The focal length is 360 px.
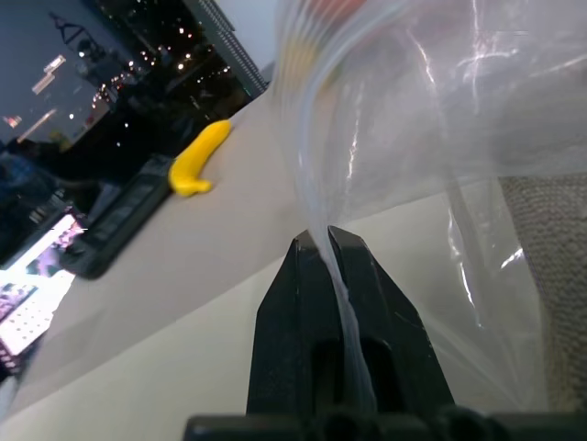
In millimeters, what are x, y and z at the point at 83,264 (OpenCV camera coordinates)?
(-254, 55, 442)

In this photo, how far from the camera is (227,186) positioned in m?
0.403

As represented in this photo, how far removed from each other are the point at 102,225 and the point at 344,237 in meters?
0.498

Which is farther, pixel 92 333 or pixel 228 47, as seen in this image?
pixel 228 47

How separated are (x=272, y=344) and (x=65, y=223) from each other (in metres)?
0.798

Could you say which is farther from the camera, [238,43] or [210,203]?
[238,43]

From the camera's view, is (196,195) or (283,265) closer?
(283,265)

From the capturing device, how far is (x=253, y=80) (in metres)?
0.758

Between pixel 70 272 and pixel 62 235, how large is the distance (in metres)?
0.314

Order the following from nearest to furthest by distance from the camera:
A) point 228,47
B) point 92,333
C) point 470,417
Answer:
1. point 470,417
2. point 92,333
3. point 228,47

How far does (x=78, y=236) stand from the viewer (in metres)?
0.504

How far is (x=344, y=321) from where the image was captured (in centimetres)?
6.4

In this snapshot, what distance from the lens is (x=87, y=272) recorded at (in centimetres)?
43.8

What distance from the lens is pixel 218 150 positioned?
19.80 inches

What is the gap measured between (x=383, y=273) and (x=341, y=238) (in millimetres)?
13

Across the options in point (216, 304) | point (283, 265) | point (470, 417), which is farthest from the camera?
point (216, 304)

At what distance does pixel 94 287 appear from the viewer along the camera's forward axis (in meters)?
0.447

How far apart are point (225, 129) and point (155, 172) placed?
11.8 cm

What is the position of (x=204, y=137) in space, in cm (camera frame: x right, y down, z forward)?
(-12.1, -11.6, 51.4)

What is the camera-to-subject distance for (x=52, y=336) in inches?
16.72

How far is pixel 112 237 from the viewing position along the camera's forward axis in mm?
455

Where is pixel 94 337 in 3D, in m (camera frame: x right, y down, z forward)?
(-0.193, 0.117, 0.355)

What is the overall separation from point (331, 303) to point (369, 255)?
1.5cm
